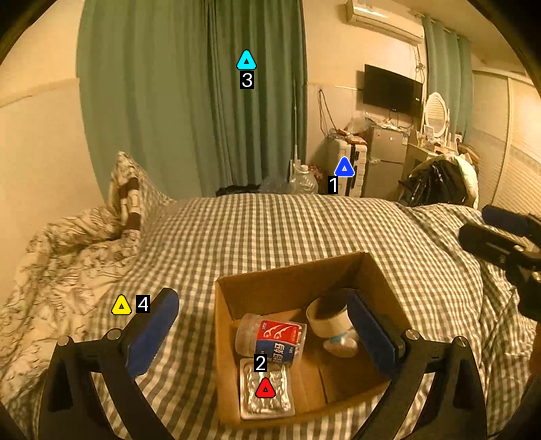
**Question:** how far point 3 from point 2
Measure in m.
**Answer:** 2.305 m

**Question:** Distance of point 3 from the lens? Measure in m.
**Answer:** 1.518 m

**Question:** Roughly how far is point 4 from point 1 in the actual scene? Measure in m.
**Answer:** 1.776 m

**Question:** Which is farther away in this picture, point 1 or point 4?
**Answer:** point 1

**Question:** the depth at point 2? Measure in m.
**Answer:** 0.211 m

